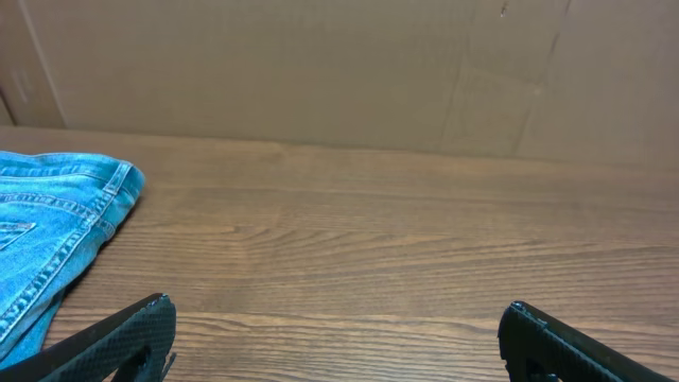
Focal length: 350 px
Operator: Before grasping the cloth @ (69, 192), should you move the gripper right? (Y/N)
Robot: N
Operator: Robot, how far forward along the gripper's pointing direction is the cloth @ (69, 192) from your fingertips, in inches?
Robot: Around 9.2 inches forward.
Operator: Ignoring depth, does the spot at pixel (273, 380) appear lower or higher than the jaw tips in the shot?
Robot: In the shot, the spot at pixel (273, 380) appears lower than the jaw tips.
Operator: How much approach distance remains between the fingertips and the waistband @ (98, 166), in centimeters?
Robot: Something like 27.6 centimeters.
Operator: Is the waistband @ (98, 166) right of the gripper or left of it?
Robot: Pretty sure it's left.
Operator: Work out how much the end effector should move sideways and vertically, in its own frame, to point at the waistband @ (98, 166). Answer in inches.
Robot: Shift 10.4 inches left and 2.6 inches down.
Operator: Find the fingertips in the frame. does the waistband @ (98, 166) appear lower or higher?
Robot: The waistband @ (98, 166) is higher in the frame.
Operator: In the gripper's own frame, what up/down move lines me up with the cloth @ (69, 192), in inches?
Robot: Go 3.1 inches down.
